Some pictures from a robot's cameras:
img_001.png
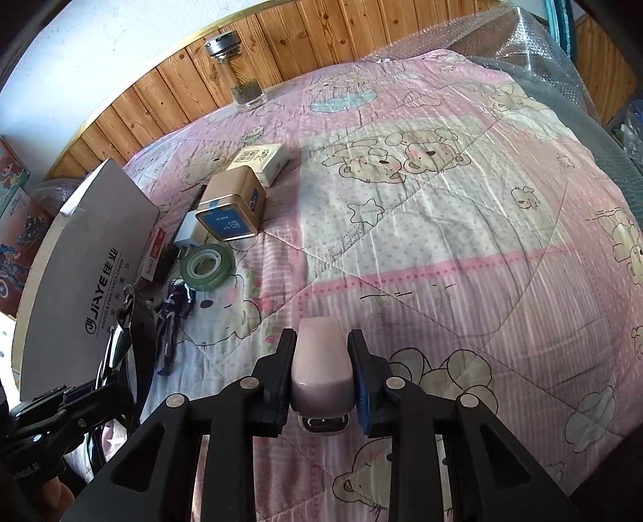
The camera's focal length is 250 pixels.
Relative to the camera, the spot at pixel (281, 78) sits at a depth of 45.7 cm.
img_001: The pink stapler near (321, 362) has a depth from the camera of 9.0 cm.
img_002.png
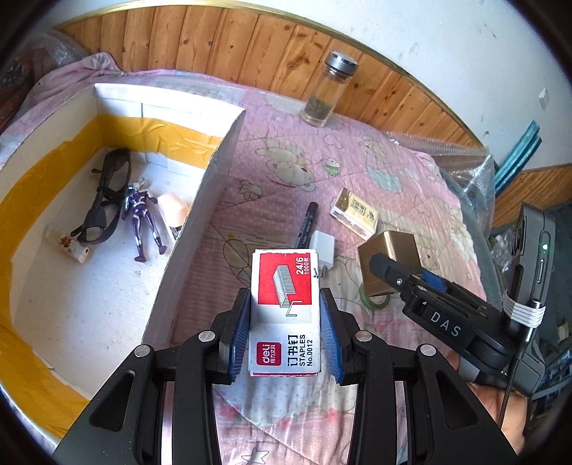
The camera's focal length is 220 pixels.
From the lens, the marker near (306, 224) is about 28.5 cm away.
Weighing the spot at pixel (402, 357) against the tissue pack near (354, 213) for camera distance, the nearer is the spot at pixel (402, 357).
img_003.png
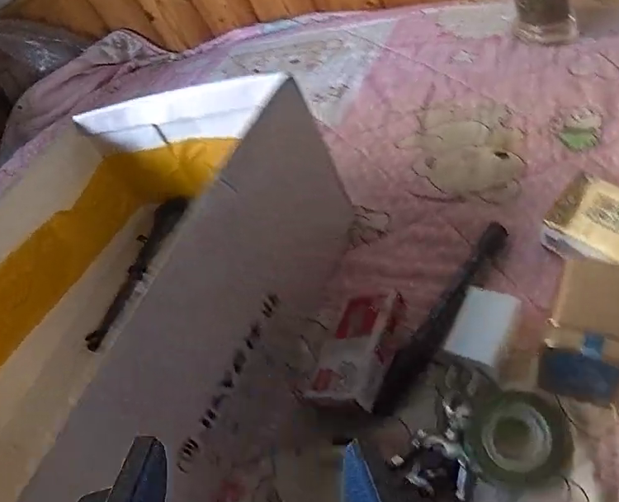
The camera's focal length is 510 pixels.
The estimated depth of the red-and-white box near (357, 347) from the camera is 25.5 cm.
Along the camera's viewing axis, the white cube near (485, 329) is 23.9 cm out.
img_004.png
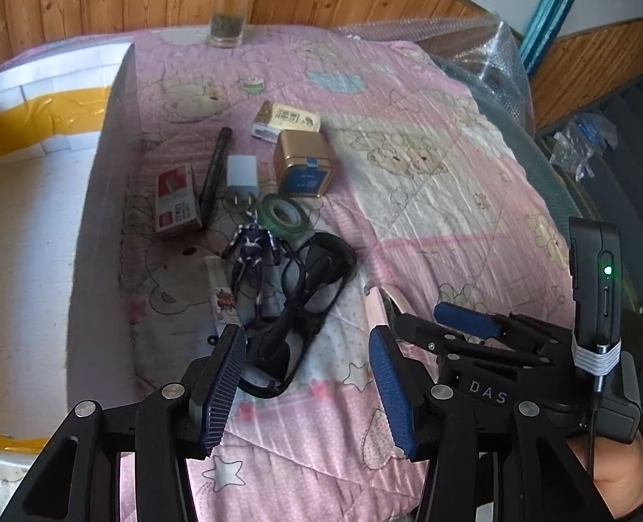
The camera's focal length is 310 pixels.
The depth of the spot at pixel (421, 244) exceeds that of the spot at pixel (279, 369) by 12.1 cm.
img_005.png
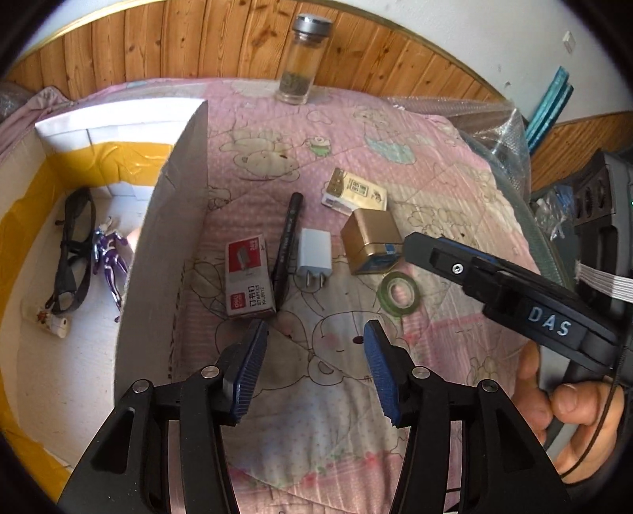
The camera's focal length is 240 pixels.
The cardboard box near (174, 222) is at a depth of 13.4 cm.
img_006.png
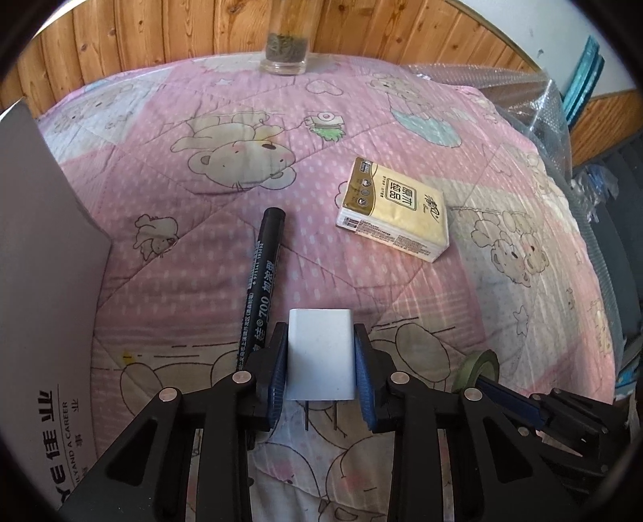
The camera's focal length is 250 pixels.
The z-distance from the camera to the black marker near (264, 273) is 12.5 cm.
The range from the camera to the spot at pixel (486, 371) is 11.6 cm.
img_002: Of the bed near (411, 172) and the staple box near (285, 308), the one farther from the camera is the bed.
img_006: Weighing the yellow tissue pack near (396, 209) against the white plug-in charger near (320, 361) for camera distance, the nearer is the white plug-in charger.
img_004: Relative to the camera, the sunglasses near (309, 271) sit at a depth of 25.4 cm.
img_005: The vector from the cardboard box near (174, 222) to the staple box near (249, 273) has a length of 7.7 cm.
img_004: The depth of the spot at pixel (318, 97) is 41.0 cm.
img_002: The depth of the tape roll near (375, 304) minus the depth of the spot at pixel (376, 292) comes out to 9.2 cm.
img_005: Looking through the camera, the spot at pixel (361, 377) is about 19.5 cm away.
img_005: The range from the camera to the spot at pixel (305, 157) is 31.4 cm.
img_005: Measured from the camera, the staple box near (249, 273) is 19.3 cm away.
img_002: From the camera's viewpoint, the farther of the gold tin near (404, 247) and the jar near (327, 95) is the jar.
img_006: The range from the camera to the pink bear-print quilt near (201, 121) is 18.8 cm.
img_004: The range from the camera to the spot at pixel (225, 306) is 22.9 cm.
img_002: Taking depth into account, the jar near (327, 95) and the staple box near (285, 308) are 46.4 cm apart.
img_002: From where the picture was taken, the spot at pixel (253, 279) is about 11.8 cm away.
